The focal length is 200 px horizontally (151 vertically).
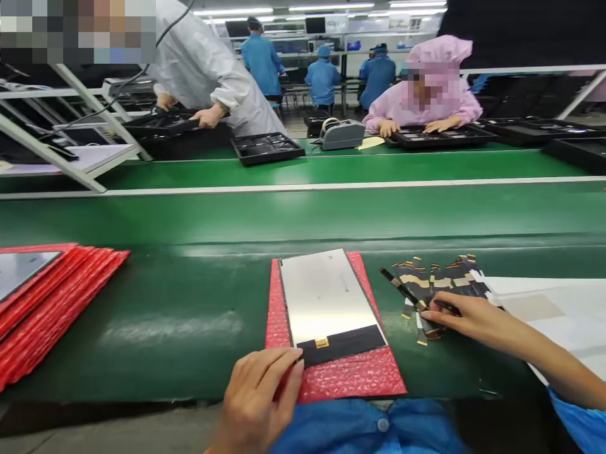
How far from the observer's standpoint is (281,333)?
331 mm

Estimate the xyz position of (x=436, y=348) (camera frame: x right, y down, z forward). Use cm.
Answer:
(20.8, 25.0, 28.5)

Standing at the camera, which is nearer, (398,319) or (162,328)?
(398,319)

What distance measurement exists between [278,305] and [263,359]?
11.2cm

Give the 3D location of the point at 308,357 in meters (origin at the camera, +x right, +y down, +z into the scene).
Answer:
(0.010, 0.264, 0.304)

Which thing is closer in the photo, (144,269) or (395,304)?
(395,304)

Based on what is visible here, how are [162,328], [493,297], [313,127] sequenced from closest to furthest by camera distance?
[493,297], [162,328], [313,127]

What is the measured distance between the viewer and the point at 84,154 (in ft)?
2.664

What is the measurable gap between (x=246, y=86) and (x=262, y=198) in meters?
0.759

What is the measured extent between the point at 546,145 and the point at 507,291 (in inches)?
42.01

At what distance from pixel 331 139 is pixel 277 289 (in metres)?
0.889

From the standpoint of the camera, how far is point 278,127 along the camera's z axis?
4.370 ft

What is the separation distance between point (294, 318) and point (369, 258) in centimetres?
20.9

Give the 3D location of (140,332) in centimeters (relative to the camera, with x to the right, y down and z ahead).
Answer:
(-28.4, 24.7, 38.8)

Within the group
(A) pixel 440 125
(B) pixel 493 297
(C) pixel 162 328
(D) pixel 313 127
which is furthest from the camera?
(D) pixel 313 127

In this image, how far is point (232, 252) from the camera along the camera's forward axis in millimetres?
492

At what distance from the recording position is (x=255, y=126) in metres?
1.182

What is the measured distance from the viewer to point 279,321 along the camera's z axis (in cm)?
34.7

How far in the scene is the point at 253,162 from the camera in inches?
34.45

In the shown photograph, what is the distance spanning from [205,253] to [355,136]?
0.894 m

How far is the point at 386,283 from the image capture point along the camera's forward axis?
14.58 inches

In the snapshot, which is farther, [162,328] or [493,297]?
[162,328]

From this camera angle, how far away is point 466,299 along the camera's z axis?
0.265 m
